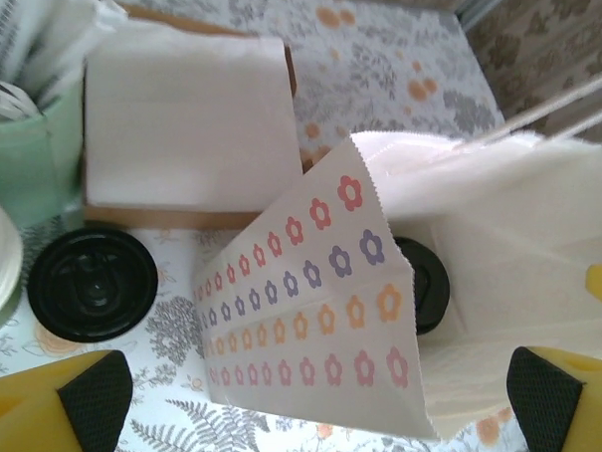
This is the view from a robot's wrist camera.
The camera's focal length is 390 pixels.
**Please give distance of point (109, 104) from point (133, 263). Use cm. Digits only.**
14.3

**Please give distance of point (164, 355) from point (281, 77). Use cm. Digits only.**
30.5

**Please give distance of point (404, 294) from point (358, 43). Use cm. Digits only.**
56.9

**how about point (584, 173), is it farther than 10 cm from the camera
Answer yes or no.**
yes

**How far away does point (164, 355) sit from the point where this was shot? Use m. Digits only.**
0.341

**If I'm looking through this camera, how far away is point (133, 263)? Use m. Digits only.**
0.329

